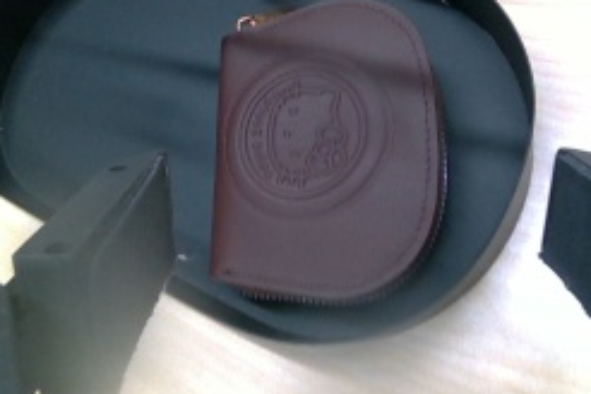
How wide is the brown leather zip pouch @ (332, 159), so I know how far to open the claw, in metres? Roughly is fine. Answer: About 0.08 m.
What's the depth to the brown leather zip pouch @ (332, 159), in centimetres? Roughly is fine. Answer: 18 cm from the camera.
